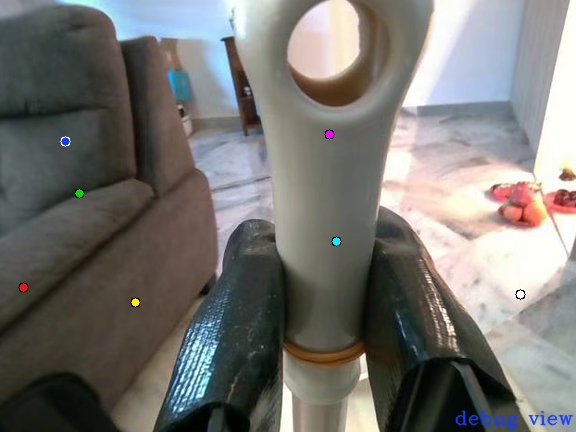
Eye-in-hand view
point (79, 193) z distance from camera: 34 inches
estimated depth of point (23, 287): 30 inches
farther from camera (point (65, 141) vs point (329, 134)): point (65, 141)
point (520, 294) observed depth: 42 inches
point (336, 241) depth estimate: 3 inches
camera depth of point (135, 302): 34 inches
